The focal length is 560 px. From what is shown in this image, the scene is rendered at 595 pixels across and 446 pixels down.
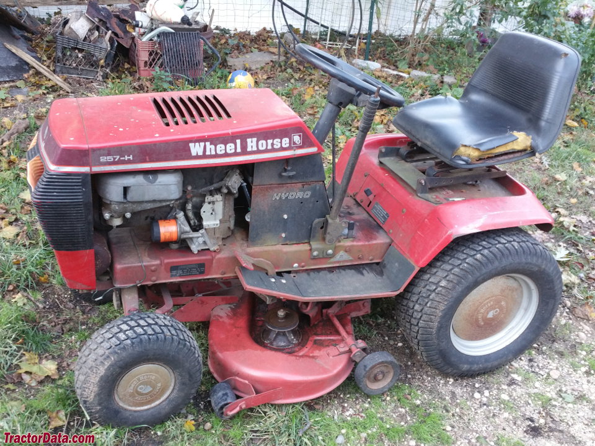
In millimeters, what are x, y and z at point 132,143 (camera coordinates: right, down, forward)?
(-633, -306, 2135)

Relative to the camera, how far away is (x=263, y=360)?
254 centimetres

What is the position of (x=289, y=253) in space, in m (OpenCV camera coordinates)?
(-0.04, 0.15, 2.65)

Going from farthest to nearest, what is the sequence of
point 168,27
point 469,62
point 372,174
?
point 469,62 > point 168,27 > point 372,174

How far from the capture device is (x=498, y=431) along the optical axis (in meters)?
2.63

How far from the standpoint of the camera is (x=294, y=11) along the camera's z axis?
715cm

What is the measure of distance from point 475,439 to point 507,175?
4.40 ft

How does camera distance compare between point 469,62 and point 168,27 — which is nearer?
point 168,27

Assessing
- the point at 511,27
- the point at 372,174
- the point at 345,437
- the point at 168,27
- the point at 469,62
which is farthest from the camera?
the point at 511,27

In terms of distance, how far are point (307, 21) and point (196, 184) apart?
589 centimetres

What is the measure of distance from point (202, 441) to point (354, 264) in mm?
1110

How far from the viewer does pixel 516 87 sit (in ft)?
9.82

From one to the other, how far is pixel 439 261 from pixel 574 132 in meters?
3.74

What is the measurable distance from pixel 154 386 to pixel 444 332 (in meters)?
1.38

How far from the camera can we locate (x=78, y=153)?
6.70 ft

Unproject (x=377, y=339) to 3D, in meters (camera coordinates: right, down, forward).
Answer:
(0.44, 0.65, 3.10)

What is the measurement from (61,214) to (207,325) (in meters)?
1.15

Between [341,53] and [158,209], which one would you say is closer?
[158,209]

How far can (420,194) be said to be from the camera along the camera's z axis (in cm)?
279

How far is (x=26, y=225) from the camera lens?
11.5 ft

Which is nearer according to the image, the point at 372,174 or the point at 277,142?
the point at 277,142

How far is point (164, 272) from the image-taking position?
8.14ft

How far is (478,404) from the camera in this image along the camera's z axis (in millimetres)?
2781
